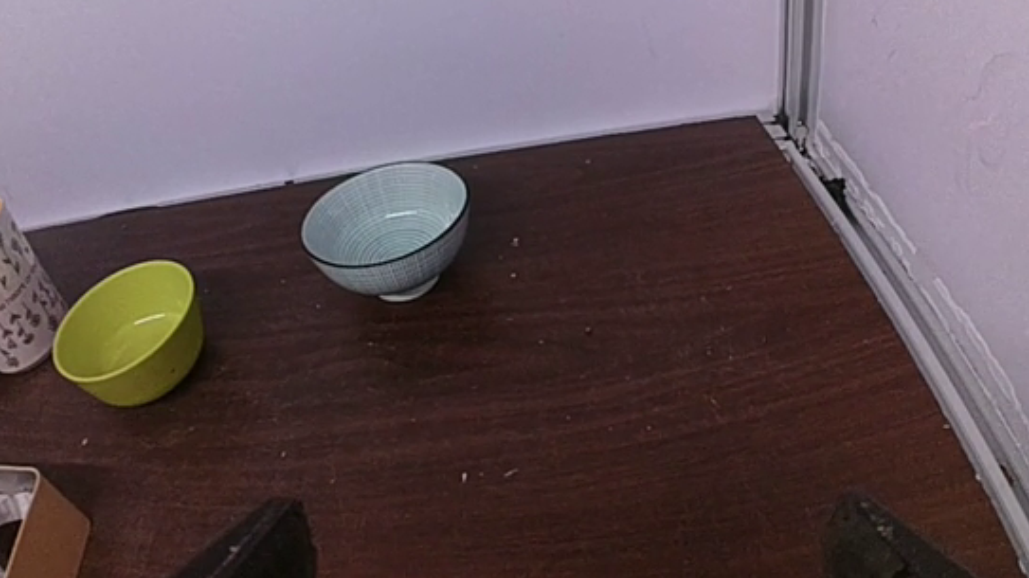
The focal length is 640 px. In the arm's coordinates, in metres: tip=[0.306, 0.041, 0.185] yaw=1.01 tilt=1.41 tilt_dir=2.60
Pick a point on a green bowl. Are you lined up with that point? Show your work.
Green bowl: at (137, 317)
Where the gripper would land if lowered straight down: below the picture
Offset right in the picture ≈ -0.328 m
Offset up in the picture ≈ 0.234 m
Picture right, in the arm's axes = (cos(yaw), sin(yaw)) = (cos(1.01), sin(1.01)) = (0.532, 0.847)
Picture up, in the arm's axes = (-sin(yaw), cos(yaw)) = (-0.847, 0.532)
Move = offset right · picture right + offset up · picture up = -0.328 · (0.532, 0.847) + 0.234 · (-0.847, 0.532) = (-0.373, -0.153) m
Goal = tip + move = (0.306, 0.041) + (-0.373, -0.153) = (-0.067, -0.112) m
Distance to move = √((-0.373)² + (-0.153)²) = 0.403 m
Lined up (within 0.02 m)? 0.403 ≥ 0.02, so no
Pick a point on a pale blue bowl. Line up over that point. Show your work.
Pale blue bowl: at (385, 232)
Where the gripper would land if lowered straight down: below the picture
Offset right in the picture ≈ -0.141 m
Offset up in the picture ≈ 0.305 m
Picture right, in the arm's axes = (cos(yaw), sin(yaw)) = (cos(1.01), sin(1.01)) = (0.532, 0.847)
Picture up, in the arm's axes = (-sin(yaw), cos(yaw)) = (-0.847, 0.532)
Move = offset right · picture right + offset up · picture up = -0.141 · (0.532, 0.847) + 0.305 · (-0.847, 0.532) = (-0.333, 0.043) m
Goal = tip + move = (0.306, 0.041) + (-0.333, 0.043) = (-0.027, 0.084) m
Distance to move = √((-0.333)² + 0.043²) = 0.336 m
Lined up already (within 0.02 m)? 0.336 ≥ 0.02, so no
